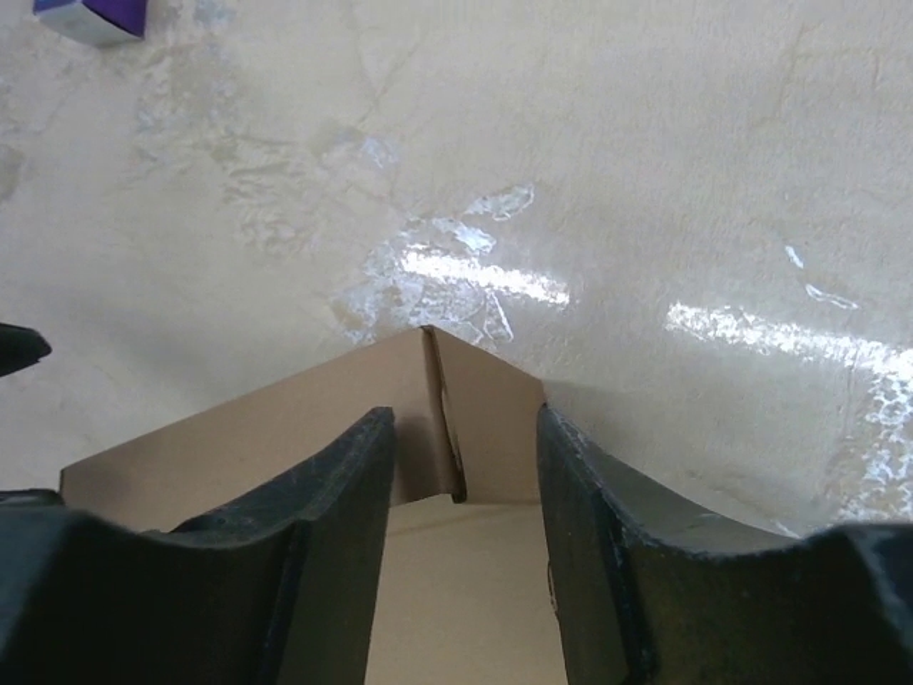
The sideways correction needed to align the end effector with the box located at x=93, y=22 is twenty-three centimetres left.
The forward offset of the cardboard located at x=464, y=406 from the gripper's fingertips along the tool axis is one centimetre.
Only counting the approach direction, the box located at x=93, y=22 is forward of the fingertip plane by twenty-nine centimetres.
